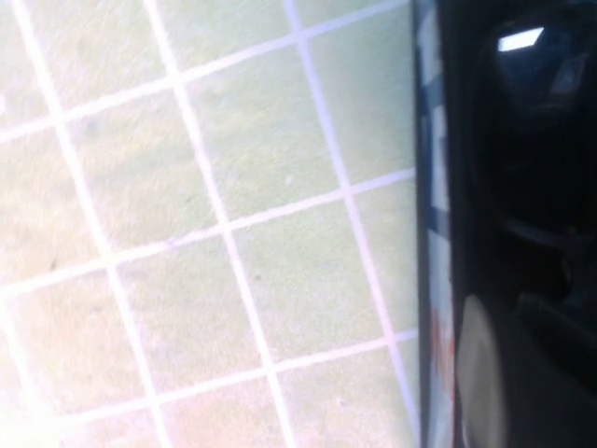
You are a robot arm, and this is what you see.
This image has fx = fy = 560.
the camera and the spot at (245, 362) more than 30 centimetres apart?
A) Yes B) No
B
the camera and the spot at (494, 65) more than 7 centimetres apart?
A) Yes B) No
A
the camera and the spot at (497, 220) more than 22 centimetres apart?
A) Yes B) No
B
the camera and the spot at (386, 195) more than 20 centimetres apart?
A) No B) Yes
A
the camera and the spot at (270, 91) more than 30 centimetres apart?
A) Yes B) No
B
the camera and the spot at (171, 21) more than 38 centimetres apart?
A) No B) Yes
A
